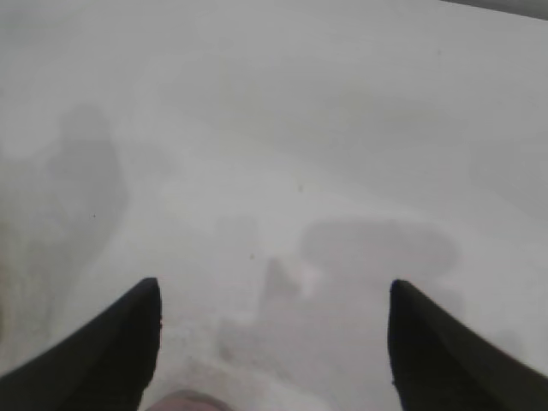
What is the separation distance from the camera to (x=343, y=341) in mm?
241

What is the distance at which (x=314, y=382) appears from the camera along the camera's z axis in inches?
9.42

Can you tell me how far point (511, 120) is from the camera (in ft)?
0.825

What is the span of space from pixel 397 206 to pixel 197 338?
0.457ft

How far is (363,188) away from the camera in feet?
0.850

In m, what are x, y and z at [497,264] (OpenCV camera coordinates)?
(0.117, 0.036, 0.235)

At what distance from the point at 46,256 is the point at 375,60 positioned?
0.247 metres

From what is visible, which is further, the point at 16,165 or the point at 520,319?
the point at 16,165

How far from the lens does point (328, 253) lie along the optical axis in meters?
0.254

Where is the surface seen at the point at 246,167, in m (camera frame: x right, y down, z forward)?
(-0.019, -0.018, 0.278)

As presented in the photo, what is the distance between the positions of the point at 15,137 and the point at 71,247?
0.098 meters

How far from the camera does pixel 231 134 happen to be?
0.286 metres

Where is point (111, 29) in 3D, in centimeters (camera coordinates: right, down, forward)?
(-12.1, -12.3, 32.6)

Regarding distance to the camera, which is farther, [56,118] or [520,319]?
[56,118]

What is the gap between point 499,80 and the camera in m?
0.258

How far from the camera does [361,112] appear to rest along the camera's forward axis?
0.271 m

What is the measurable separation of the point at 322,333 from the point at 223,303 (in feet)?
0.198

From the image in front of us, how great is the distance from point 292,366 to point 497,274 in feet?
0.394

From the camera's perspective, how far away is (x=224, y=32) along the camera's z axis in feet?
1.002

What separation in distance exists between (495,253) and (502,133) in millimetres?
69
